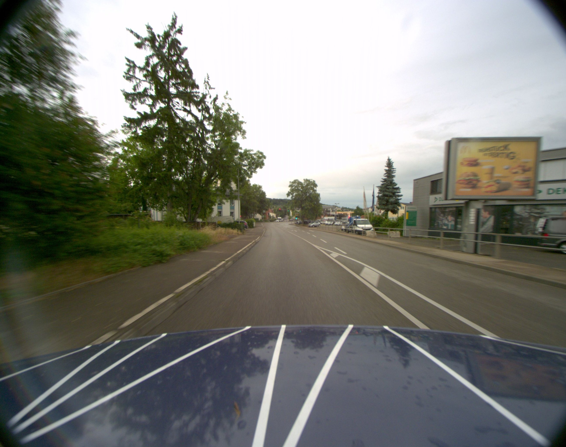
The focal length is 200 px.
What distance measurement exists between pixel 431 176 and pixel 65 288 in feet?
91.3

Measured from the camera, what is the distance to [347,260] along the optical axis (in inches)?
328

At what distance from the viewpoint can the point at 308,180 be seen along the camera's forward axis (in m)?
66.4

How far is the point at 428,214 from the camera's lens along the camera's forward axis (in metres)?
22.0

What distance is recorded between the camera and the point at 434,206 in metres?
21.2

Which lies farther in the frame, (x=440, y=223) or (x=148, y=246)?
(x=440, y=223)

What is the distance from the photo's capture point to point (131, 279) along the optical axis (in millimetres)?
5420

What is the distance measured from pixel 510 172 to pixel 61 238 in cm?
1635

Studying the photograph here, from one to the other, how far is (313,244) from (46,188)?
12.6m

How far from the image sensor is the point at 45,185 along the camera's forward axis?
163 inches

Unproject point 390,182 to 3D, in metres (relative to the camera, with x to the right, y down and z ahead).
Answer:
(16.34, -6.63, 30.51)

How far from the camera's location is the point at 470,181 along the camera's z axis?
29.8 ft

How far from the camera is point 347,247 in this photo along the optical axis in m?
12.6

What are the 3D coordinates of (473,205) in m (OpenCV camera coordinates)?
(8.75, -0.96, 9.19)

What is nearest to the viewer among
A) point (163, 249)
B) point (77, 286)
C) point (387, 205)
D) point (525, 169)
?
point (77, 286)

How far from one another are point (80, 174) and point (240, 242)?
11269mm

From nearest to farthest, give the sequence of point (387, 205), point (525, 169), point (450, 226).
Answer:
point (525, 169)
point (450, 226)
point (387, 205)

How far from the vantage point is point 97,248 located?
594cm

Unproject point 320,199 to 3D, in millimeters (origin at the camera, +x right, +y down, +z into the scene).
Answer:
(11788, -8456, 63808)

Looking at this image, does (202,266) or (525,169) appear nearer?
(202,266)

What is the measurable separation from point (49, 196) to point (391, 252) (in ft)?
39.6

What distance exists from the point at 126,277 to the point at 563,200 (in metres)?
23.1

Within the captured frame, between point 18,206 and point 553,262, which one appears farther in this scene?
point 553,262
